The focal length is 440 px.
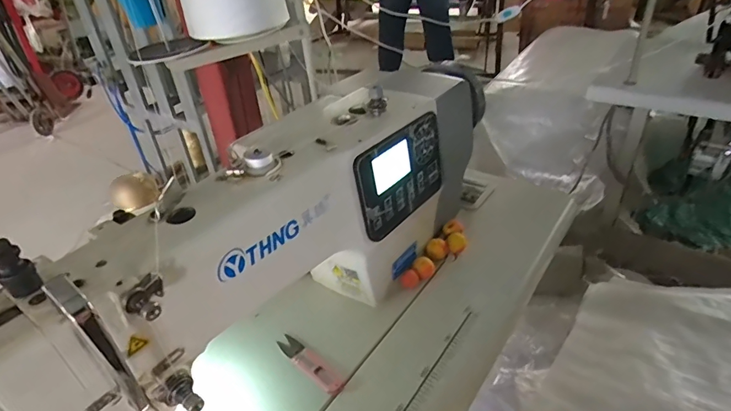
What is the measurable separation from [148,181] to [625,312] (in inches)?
68.33

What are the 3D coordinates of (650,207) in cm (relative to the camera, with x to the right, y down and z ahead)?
(97.1, 0.8, 149.7)

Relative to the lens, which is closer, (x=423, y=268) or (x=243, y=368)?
(x=243, y=368)

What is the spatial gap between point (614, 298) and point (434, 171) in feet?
2.078

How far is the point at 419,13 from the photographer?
2682 mm

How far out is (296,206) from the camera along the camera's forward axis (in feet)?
1.267

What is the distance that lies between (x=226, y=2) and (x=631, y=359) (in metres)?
0.907

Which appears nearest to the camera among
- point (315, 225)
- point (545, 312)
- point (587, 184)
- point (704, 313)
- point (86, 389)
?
point (86, 389)

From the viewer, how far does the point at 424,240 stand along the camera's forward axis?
1.927ft

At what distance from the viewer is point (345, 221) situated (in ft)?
1.406

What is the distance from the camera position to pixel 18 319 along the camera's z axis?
26.6 centimetres

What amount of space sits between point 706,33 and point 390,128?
113.1cm

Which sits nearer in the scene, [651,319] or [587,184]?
[651,319]

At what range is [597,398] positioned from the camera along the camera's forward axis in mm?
733

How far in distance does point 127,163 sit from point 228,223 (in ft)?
7.366

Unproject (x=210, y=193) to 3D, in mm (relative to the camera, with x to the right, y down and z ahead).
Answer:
(-129, -10, 365)

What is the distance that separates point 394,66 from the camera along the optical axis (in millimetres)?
2580

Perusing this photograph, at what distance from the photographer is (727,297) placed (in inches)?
34.23

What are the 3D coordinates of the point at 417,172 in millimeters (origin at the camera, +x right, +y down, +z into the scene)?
(59, -37, 499)

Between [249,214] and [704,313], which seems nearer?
[249,214]

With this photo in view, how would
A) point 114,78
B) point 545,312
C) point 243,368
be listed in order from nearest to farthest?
1. point 243,368
2. point 545,312
3. point 114,78

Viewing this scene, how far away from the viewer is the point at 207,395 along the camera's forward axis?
0.467m

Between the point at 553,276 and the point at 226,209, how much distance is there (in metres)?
1.023
